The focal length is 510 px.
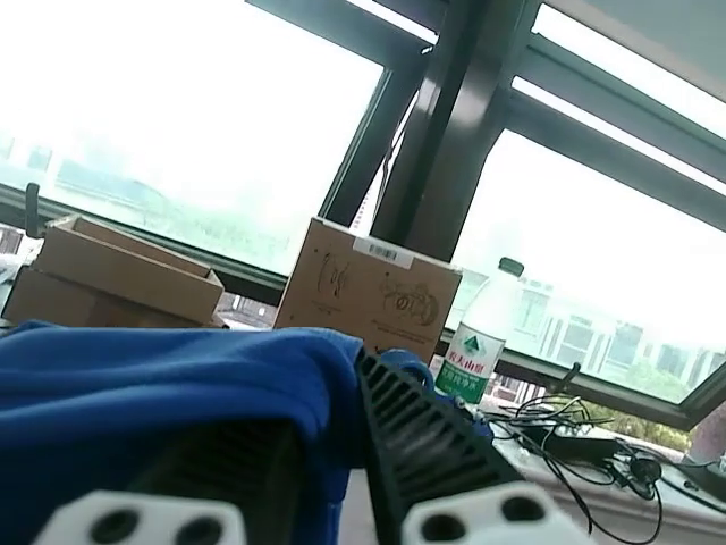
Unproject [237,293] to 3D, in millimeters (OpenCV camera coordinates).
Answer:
(-239, 36, 890)

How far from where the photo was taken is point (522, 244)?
1.017m

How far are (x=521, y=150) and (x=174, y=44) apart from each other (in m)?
0.645

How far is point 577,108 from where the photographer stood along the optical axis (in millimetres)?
946

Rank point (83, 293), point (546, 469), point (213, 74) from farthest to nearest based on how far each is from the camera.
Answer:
1. point (213, 74)
2. point (546, 469)
3. point (83, 293)

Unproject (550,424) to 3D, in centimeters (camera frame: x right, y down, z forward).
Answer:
(22.6, 19.4, 66.0)

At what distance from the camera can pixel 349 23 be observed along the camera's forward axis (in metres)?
0.907

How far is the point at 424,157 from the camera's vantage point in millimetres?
755

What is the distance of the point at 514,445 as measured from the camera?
0.623m

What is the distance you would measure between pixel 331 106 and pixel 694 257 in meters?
0.838

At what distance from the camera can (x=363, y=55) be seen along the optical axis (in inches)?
36.15

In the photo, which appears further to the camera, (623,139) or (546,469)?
(623,139)

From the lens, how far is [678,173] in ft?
3.375

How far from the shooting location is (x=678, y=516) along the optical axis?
0.636 meters

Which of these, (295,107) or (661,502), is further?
(295,107)

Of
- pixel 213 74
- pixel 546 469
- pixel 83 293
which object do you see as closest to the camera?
pixel 83 293

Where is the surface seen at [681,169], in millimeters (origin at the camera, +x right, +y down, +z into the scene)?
(608, -205, 1020)

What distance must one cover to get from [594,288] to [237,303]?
2.383 feet

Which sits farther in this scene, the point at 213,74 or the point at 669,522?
the point at 213,74

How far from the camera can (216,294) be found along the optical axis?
1.492 feet

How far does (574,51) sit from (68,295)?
0.843m

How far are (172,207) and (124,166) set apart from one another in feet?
0.329

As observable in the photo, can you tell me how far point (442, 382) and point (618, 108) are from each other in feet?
2.139
